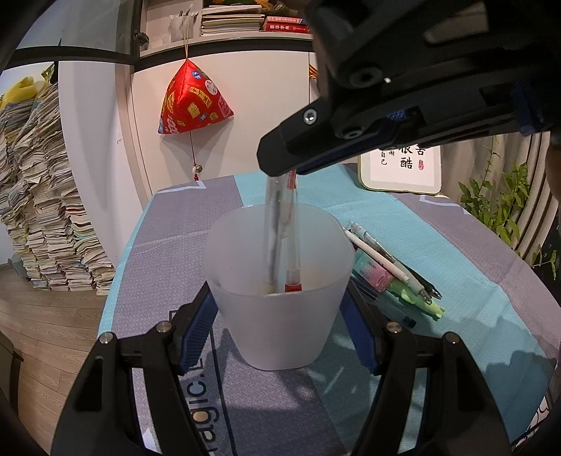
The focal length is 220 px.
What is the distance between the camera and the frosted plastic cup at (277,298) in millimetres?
76
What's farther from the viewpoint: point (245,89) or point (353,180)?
point (245,89)
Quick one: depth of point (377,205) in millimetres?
319
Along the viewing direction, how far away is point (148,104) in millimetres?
441
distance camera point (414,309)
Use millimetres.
163
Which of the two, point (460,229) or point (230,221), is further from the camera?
point (460,229)
